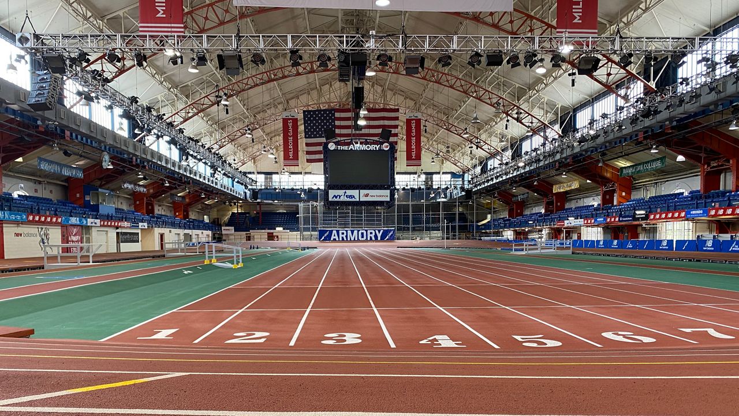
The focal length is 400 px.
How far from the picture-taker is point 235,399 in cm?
258

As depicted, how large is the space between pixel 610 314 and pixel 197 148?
35531mm

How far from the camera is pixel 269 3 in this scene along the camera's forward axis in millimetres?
10859

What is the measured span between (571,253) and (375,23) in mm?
23178

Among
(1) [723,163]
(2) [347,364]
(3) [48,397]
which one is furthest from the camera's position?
(1) [723,163]

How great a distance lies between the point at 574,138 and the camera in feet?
104

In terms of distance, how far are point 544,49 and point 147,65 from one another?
83.0 feet

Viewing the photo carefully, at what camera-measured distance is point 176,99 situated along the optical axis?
32.9 metres

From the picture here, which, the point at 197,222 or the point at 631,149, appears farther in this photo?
the point at 197,222

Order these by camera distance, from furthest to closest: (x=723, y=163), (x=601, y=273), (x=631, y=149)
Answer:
1. (x=631, y=149)
2. (x=723, y=163)
3. (x=601, y=273)

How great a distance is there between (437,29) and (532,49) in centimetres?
1456

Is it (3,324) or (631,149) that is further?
(631,149)

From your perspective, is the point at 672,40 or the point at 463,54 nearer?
the point at 672,40

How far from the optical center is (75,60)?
1573 centimetres

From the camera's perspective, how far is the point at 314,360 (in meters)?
3.86

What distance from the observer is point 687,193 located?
29.7 meters

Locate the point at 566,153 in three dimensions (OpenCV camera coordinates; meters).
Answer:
(16.05, -4.44, 32.47)

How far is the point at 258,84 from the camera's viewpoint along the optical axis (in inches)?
1219

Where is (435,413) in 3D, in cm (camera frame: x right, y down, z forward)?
(39, 123, 239)

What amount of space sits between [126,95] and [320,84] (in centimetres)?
2030

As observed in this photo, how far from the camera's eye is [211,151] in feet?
136

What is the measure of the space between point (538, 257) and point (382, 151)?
13206 mm

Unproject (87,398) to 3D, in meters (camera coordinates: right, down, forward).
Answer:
(-1.78, 1.20, 2.51)
